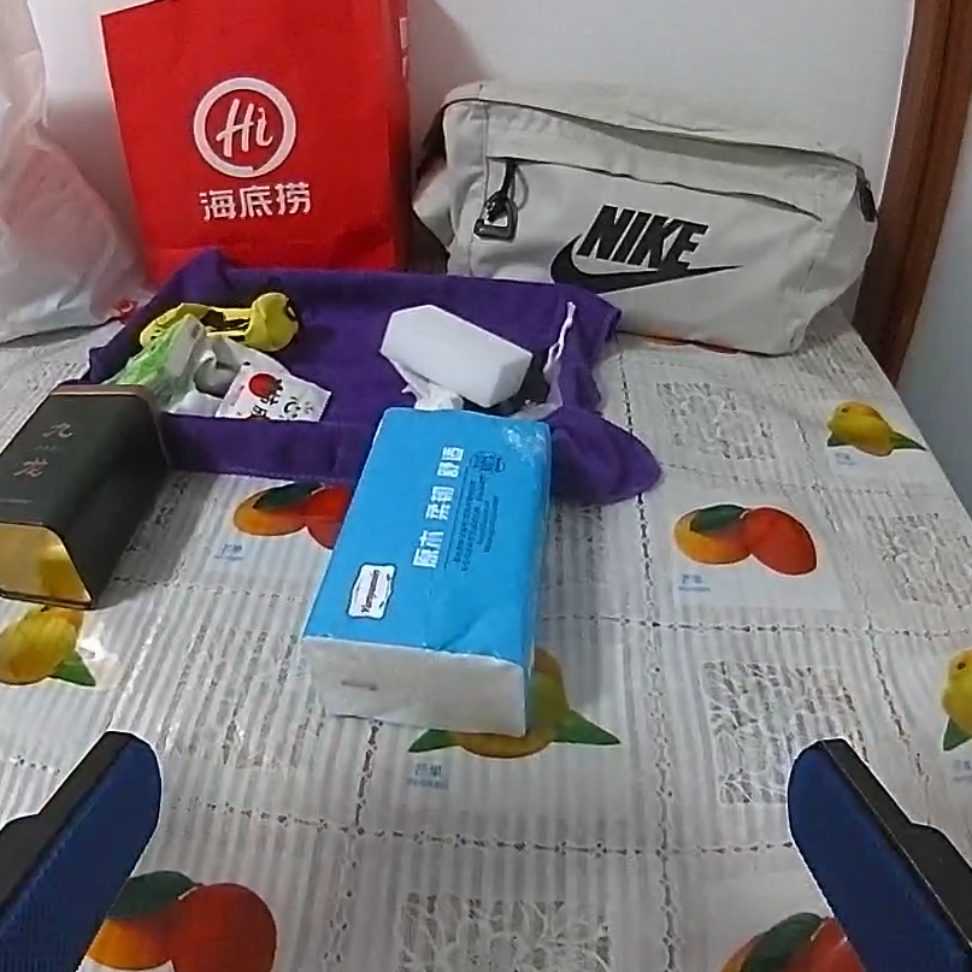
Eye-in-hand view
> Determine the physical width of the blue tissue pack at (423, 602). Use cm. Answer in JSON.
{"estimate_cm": 8.8}
